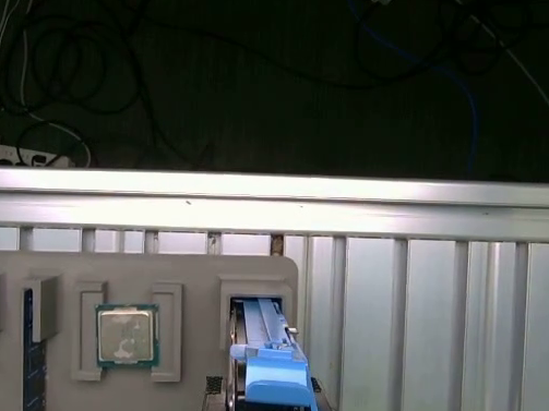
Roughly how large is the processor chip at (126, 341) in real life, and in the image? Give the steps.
True size: about 3.6 cm
Endpoints: (126, 305), (126, 365)
Size in pixels = 365 - 305 = 60 px
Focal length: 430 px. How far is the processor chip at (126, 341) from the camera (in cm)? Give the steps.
Distance = focal length * true size / size in pixels = 430 * 3.6 / 60 = 25.8 cm
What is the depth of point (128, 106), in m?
1.096
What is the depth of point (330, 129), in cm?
110.2
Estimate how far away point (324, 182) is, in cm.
27.4
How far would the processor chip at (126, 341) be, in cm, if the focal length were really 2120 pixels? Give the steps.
Distance = focal length * true size / size in pixels = 2120 * 3.6 / 60 = 127.2 cm
